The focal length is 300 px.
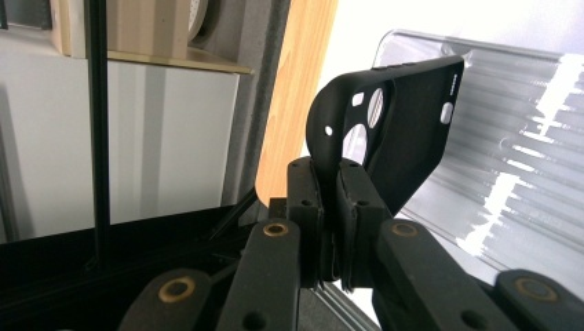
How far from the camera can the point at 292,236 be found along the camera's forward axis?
0.069 meters

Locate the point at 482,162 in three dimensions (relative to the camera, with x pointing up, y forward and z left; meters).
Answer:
(0.002, 0.213, -0.136)

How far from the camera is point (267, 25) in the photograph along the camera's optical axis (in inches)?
52.50

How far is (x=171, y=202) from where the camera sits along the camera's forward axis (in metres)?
1.442

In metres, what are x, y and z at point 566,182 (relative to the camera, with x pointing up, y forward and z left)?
(-0.011, 0.181, -0.167)

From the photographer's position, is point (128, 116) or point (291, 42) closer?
point (291, 42)

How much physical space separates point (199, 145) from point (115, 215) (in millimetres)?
471

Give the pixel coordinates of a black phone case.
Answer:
[404,131]

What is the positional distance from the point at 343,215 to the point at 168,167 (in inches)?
55.09

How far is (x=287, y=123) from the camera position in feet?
1.282

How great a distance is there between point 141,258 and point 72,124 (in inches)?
21.27

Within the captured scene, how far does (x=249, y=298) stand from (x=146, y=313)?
0.059 feet

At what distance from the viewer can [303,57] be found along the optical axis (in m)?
0.357

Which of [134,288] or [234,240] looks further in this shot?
[234,240]

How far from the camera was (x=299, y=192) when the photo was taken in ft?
0.280

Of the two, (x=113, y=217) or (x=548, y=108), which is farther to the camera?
(x=113, y=217)

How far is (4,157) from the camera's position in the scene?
0.957m

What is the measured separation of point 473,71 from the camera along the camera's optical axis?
0.211m
